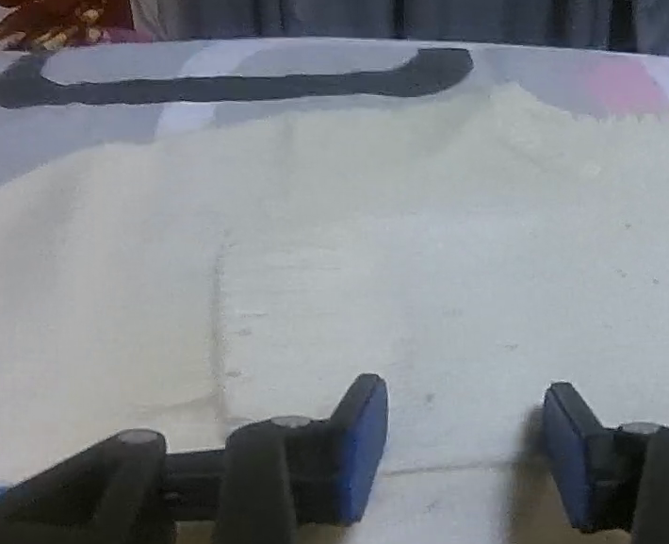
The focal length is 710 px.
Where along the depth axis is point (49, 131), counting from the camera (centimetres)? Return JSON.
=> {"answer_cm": 28.2}
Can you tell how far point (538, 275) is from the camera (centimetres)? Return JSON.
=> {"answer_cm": 19.2}
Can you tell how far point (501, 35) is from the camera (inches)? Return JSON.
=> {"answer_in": 44.5}
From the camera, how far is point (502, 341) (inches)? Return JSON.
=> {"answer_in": 6.8}
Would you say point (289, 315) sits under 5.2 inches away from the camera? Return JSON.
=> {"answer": false}
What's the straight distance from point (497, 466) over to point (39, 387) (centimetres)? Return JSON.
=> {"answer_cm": 11.7}
